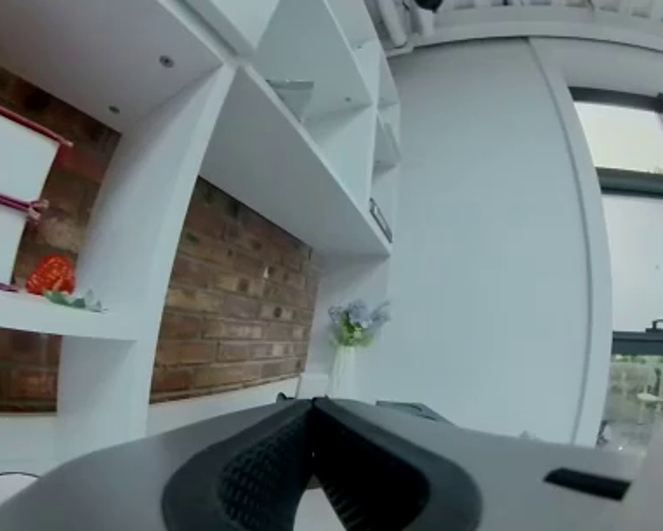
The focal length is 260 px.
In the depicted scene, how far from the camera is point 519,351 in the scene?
33.24 inches

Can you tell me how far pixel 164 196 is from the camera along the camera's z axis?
0.174 m

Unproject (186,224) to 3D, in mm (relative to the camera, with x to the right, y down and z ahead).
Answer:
(-302, -88, 498)

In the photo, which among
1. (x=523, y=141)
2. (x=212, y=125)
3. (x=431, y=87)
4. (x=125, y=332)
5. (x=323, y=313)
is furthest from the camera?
(x=431, y=87)

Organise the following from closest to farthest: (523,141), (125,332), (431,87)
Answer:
(125,332) → (523,141) → (431,87)

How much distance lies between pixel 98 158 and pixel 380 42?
5.198ft

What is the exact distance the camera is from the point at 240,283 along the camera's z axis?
64.9 cm

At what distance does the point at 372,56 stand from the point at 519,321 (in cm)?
103.7

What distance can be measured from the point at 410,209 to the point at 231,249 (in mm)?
830

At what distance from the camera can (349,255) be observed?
880 millimetres

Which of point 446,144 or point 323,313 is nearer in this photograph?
point 323,313

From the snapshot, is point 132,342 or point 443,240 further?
point 443,240

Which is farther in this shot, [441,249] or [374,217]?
[441,249]

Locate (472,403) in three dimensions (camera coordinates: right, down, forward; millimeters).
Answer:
(539, 511, 858)

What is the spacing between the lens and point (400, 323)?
1.046 m

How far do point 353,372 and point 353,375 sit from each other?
0.037ft

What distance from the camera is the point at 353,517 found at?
0.077 meters

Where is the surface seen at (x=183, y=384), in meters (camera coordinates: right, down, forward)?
(-0.322, 0.261, 0.488)

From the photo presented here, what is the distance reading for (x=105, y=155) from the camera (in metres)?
0.331

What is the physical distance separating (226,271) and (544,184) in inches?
49.57

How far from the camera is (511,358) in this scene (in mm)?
851

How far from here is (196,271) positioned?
527 mm

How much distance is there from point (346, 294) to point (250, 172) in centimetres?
52.9
